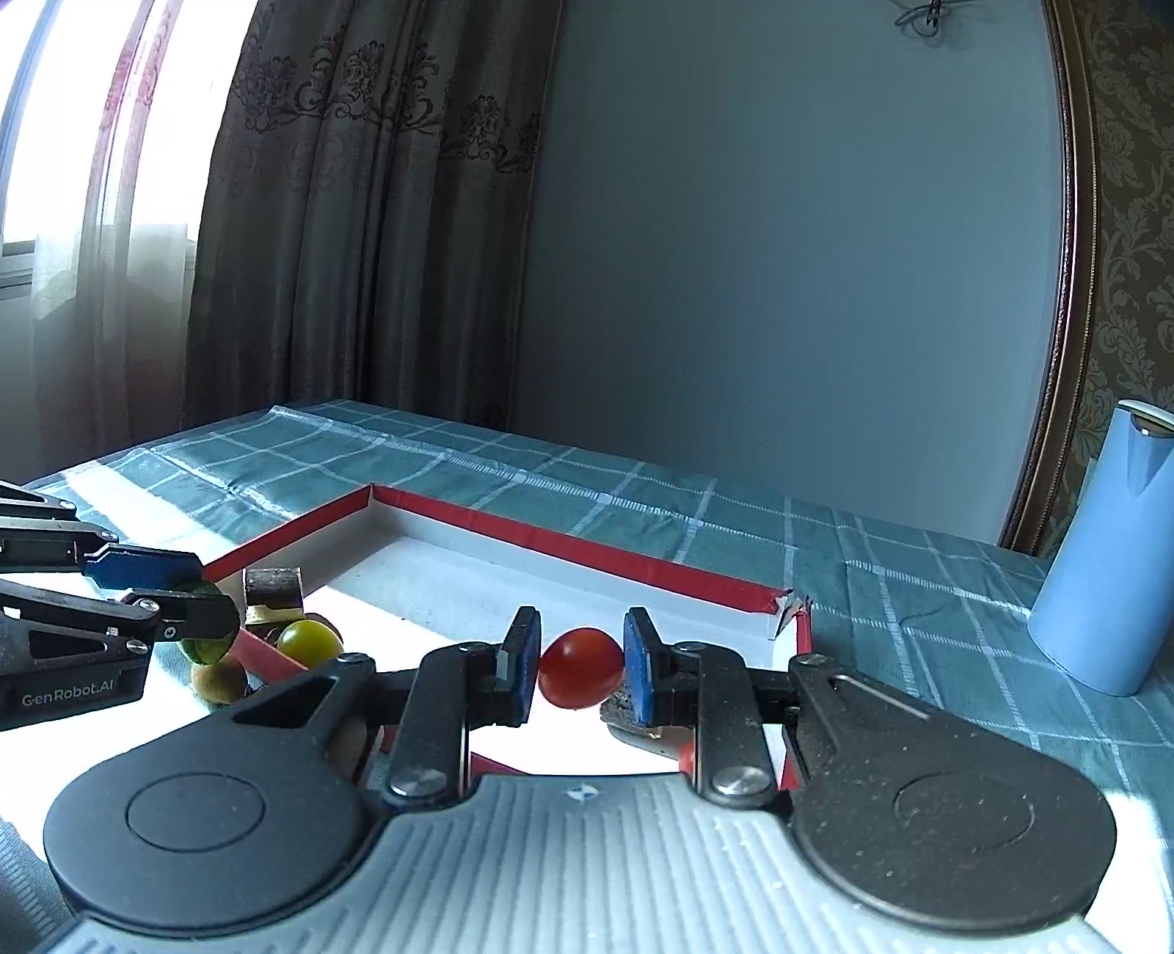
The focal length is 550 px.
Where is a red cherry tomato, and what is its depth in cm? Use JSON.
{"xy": [580, 667], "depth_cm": 13.0}
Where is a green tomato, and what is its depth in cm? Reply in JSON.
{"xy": [312, 643], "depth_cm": 23.2}
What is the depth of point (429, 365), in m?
1.273
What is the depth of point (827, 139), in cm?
88.9
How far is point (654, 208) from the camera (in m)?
1.142
